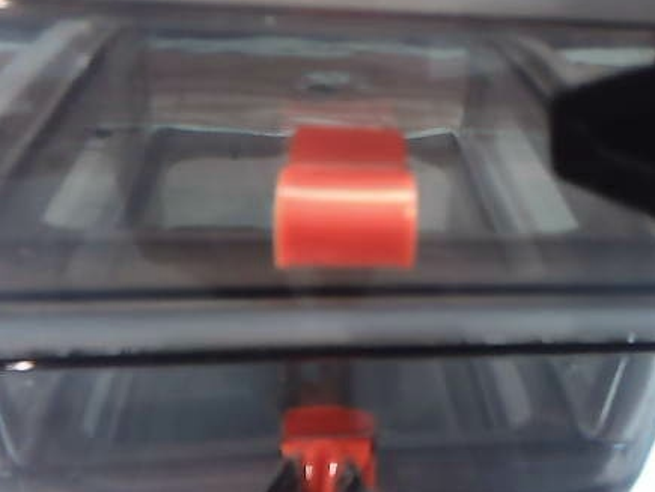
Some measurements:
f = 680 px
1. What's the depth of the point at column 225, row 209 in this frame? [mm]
90mm
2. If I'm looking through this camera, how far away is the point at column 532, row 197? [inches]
3.6in
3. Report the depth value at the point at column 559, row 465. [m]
0.123m
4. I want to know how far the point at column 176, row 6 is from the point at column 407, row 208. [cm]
3.4cm
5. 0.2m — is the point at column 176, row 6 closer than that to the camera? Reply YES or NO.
YES
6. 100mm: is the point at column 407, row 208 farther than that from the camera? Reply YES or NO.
NO
